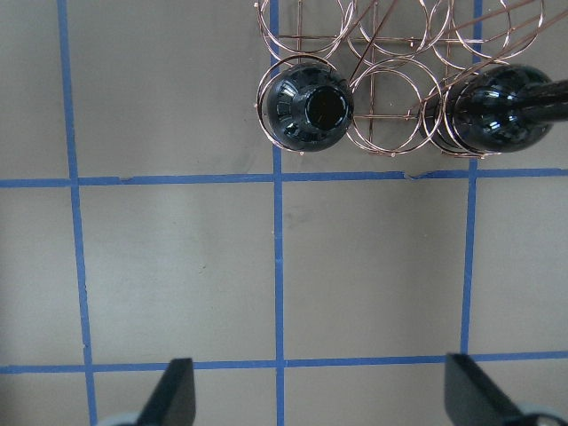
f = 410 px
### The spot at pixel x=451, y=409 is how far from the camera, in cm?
14.0

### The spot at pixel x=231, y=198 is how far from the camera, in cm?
49.6

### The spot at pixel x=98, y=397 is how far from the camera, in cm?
52.8

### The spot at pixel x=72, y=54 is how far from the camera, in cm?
47.0

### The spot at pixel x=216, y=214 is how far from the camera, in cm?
49.9

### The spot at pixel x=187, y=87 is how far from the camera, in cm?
47.7

